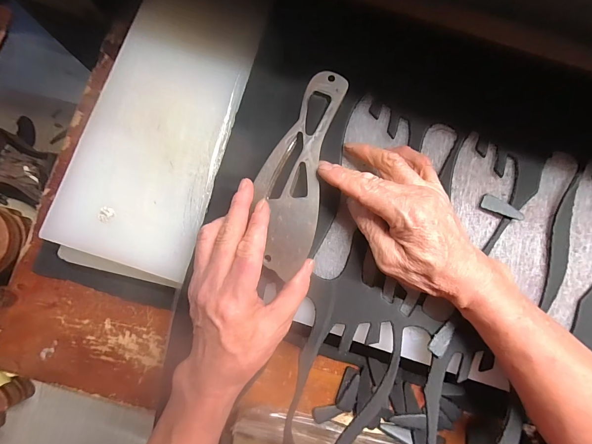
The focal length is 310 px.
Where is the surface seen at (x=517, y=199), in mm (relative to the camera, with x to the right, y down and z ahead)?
(217, -22, 305)

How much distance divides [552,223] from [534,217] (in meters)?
0.016

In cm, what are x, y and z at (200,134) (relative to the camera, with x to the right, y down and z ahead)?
(-9.5, -8.7, 30.8)

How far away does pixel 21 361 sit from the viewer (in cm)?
32.6

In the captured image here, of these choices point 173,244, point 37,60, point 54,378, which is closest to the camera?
point 173,244

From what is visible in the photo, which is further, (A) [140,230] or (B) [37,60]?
(B) [37,60]

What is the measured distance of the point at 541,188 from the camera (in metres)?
0.313

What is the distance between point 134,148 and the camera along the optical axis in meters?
0.306

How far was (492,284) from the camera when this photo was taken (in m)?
0.248

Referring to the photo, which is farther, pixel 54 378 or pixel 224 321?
pixel 54 378

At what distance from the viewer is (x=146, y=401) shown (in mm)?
329

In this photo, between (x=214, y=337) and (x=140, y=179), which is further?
(x=140, y=179)

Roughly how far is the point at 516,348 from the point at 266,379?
235 mm

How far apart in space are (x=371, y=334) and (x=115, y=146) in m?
0.304

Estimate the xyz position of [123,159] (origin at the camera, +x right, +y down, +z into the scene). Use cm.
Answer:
(-16.8, -6.1, 30.5)

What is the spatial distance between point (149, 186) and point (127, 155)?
3.8cm

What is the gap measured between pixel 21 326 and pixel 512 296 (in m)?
0.473

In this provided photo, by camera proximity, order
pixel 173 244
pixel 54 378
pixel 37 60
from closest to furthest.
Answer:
pixel 173 244 → pixel 54 378 → pixel 37 60

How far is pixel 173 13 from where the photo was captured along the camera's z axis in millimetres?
318

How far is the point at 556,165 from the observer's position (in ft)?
1.034

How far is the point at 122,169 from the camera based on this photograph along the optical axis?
304 mm

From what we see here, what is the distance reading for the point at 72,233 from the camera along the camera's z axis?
0.296 metres
